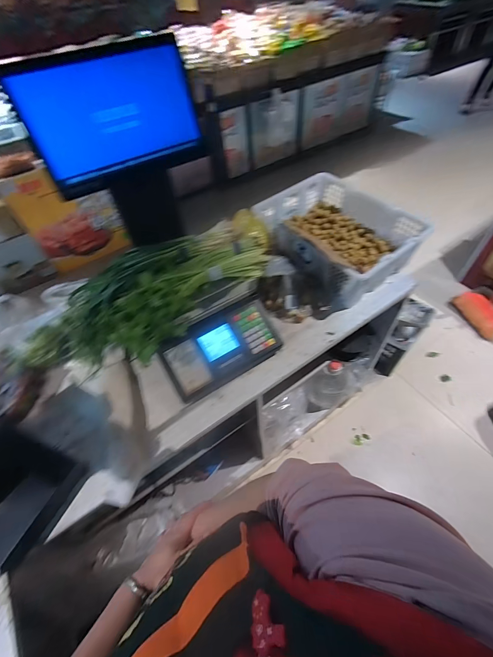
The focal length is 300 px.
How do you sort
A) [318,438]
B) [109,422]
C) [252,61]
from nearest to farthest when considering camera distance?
[109,422] < [318,438] < [252,61]

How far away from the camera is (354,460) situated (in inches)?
54.79

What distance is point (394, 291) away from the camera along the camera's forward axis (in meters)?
0.92

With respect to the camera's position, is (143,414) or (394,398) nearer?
(143,414)

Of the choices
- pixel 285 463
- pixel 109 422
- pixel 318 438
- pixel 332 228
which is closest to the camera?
pixel 285 463

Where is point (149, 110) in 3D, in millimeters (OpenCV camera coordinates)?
(-220, -494, 688)

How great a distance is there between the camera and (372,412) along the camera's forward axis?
1.46 metres

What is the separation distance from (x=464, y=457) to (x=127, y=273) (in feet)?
5.27

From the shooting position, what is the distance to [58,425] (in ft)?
2.53

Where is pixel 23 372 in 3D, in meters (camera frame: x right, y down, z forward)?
(-0.588, 0.118, 0.793)

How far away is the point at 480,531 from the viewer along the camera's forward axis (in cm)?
122.0

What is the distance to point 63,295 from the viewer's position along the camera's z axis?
913 mm

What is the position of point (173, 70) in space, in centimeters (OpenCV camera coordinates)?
(-15.9, -56.1, 66.1)

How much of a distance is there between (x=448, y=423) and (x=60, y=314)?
5.502 feet

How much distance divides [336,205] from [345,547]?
1.13 m

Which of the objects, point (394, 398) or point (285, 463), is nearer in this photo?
point (285, 463)

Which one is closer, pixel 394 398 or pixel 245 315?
pixel 245 315

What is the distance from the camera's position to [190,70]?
2.18 m

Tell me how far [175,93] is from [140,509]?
1169 mm

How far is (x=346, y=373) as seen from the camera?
1248 mm

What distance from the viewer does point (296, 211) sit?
3.643 feet

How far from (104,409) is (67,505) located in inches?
8.22

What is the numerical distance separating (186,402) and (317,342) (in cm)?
39.8
